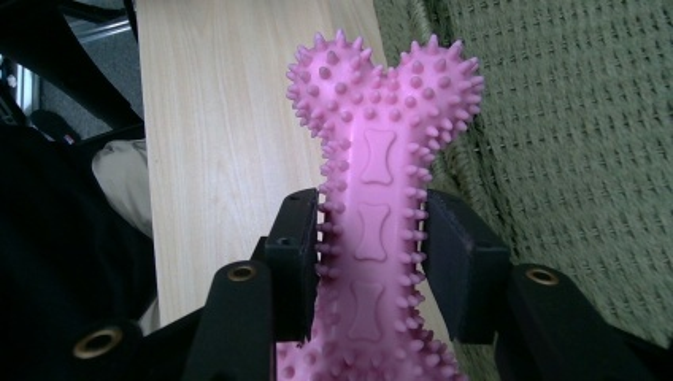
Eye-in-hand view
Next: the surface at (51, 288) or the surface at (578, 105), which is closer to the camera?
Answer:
The surface at (578, 105).
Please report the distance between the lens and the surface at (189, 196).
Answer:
304 millimetres.
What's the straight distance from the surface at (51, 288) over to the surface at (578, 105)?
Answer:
499 millimetres.
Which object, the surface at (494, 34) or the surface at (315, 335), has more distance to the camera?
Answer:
The surface at (494, 34).
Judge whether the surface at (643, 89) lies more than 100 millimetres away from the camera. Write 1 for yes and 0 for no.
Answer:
1
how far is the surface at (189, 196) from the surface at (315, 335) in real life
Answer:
260 millimetres.
